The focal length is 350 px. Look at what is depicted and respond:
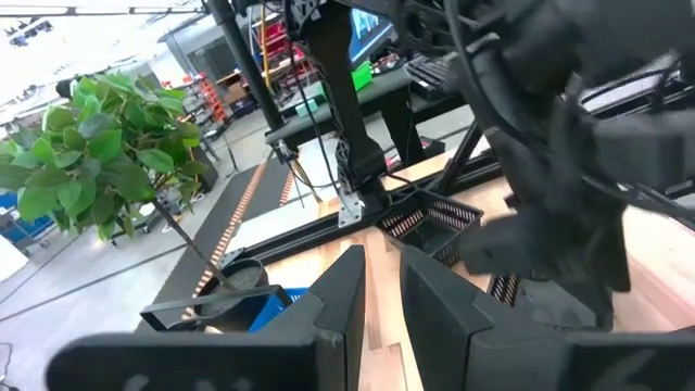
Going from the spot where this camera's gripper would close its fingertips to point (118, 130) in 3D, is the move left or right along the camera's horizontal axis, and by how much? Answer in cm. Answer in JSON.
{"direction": "left", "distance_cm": 24.5}

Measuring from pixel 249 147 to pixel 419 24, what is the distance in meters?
5.05

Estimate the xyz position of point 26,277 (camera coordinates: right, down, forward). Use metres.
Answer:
(-4.359, 1.057, 4.681)

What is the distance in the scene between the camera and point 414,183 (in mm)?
736

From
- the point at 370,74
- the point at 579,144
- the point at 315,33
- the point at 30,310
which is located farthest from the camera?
the point at 30,310

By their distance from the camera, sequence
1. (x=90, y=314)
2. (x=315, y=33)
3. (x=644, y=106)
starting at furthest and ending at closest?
(x=90, y=314)
(x=644, y=106)
(x=315, y=33)

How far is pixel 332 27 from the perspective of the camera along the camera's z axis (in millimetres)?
447

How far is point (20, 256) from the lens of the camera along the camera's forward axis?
4.93 metres

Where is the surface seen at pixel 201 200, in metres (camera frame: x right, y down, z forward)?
(-1.832, 0.018, 4.309)

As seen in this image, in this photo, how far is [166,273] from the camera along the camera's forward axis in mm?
3088

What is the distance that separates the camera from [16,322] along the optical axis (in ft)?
11.54

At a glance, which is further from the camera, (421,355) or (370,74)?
(370,74)

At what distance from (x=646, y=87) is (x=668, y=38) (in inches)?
26.06

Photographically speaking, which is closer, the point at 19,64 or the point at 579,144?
the point at 579,144

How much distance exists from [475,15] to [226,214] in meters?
3.66

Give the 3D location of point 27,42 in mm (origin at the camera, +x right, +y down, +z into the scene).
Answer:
(-3960, -1913, 4276)

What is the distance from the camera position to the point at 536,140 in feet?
0.71

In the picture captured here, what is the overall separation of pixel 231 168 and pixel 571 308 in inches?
191.01

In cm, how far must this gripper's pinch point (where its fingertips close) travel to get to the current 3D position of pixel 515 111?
15.7

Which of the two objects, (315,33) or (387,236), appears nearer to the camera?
(315,33)

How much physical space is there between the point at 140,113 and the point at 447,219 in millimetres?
468

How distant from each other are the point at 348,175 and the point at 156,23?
5.39m

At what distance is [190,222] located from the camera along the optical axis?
3.88m

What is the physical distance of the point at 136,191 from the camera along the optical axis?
0.38 m

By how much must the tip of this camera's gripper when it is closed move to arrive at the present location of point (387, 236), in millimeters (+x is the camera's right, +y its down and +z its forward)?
(54, 47, 512)

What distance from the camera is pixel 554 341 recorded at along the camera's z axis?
1.49 inches

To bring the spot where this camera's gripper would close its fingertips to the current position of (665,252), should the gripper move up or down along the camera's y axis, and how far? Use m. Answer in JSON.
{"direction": "down", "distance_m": 0.042}
